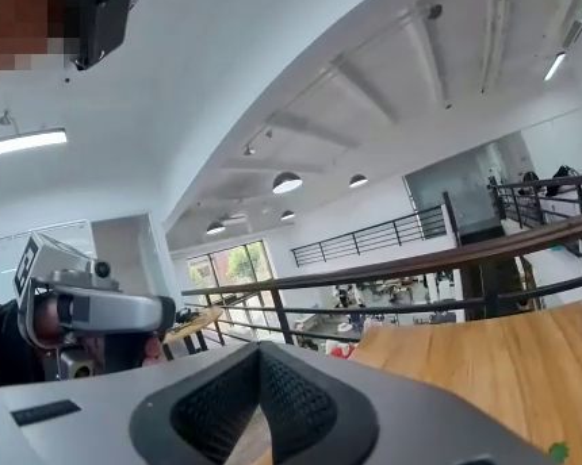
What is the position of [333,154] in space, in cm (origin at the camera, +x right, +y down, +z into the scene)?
(119.1, -213.3, 552.9)

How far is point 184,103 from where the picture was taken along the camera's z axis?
1.691m

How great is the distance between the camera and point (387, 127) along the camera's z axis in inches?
195.78

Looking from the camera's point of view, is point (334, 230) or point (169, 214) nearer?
point (169, 214)

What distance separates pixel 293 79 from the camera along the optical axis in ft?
3.236

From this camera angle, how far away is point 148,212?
7.813 feet

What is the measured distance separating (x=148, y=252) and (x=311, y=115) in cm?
379.6

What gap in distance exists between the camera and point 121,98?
167.3cm

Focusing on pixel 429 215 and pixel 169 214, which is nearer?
pixel 169 214

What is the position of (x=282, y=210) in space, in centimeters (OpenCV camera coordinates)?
(-29.5, -77.2, 705.7)

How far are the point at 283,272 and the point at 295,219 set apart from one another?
2014mm

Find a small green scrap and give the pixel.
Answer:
[559,450]

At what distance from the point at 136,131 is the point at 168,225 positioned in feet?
4.692

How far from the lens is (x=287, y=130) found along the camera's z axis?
3783 millimetres

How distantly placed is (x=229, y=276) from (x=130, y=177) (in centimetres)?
473.8

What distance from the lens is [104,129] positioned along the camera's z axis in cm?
188.1

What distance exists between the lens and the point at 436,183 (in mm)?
4793

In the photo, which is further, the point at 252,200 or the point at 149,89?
the point at 252,200
